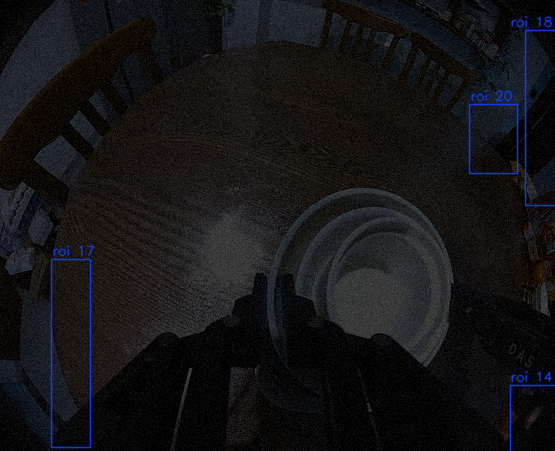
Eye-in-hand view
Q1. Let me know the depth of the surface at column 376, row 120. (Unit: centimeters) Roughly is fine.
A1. 29 cm

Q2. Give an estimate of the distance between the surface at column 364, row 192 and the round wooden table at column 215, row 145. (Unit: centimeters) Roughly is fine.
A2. 18 cm

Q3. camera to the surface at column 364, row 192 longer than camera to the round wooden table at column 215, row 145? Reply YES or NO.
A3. NO

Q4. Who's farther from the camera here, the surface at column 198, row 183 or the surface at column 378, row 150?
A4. The surface at column 378, row 150

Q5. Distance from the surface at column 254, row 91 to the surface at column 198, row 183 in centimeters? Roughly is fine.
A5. 19 cm

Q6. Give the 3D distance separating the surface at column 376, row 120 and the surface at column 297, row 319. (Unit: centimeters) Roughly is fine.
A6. 34 cm

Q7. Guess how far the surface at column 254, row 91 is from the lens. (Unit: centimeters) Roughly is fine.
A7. 28 cm

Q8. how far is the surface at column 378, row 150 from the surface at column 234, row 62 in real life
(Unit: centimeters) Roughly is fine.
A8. 32 cm

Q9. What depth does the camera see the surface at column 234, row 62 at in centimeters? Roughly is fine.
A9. 33 cm

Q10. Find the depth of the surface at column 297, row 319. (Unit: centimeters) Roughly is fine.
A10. 8 cm

